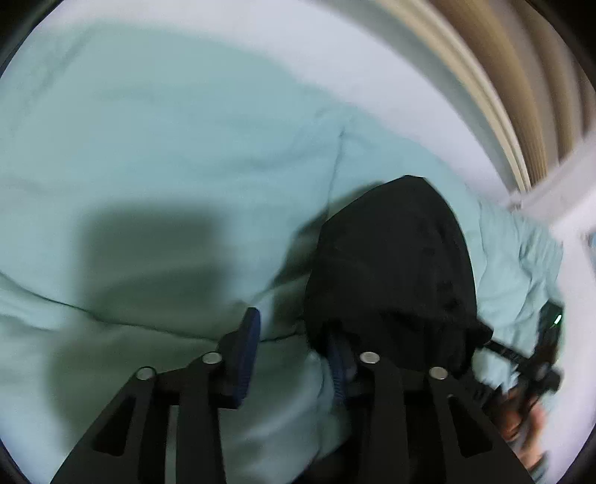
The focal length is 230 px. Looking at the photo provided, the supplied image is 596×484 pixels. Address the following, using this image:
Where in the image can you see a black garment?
[395, 267]

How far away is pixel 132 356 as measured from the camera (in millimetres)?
84

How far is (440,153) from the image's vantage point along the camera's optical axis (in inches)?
16.60

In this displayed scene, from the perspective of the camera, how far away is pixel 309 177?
0.193 metres

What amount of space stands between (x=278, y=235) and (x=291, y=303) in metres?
0.049

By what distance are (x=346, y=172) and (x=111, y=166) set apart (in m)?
0.205

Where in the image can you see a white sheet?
(298, 48)

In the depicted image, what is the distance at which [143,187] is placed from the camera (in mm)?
117

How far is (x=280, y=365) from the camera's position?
0.121 metres

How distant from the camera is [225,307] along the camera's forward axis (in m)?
0.122

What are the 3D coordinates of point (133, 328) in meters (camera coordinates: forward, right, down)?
(0.091, -0.082, 0.038)

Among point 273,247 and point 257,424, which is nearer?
point 257,424

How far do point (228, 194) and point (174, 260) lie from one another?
60 millimetres

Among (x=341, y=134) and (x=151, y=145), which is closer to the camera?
(x=151, y=145)

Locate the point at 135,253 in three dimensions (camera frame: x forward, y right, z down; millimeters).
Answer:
(105, -88, 0)

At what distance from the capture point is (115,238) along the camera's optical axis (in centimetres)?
10.0

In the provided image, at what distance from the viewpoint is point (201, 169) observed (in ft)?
0.471

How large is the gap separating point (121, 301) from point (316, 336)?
0.107 m

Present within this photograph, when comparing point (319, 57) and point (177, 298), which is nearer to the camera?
point (177, 298)

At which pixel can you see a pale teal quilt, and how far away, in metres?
(167, 148), 0.134 metres
